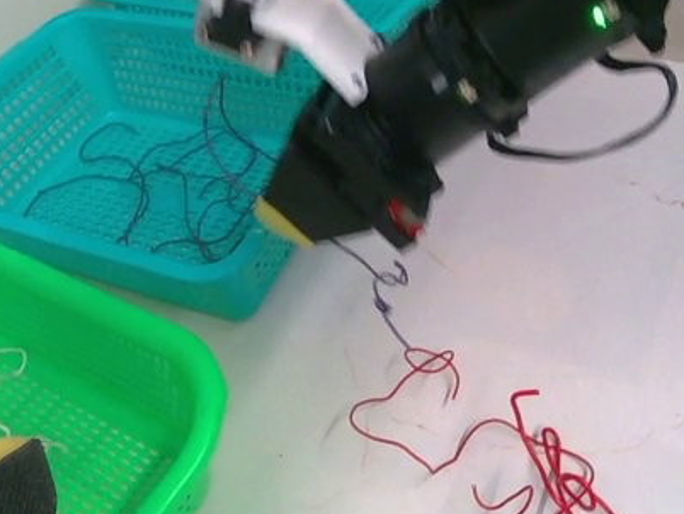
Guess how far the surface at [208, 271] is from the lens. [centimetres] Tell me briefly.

About 40.7 centimetres.

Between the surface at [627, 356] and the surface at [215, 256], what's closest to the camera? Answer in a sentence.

That's the surface at [627, 356].

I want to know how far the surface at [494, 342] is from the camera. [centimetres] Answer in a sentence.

It's 46.3 centimetres away.

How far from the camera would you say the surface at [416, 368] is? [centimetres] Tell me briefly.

46.0 centimetres.

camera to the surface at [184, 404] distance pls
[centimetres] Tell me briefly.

About 40.8 centimetres.

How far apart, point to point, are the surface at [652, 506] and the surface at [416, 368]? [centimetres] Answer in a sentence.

That's roughly 16.4 centimetres.

